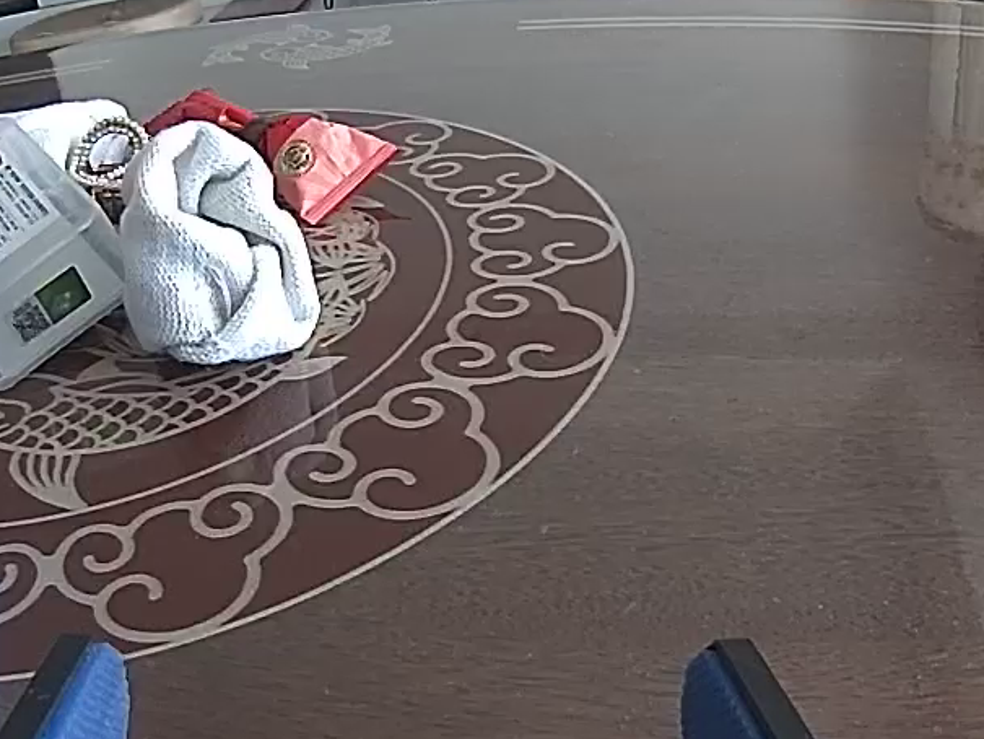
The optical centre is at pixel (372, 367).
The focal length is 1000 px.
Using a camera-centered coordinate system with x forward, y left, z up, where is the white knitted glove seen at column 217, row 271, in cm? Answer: (25.7, 4.6, 3.2)
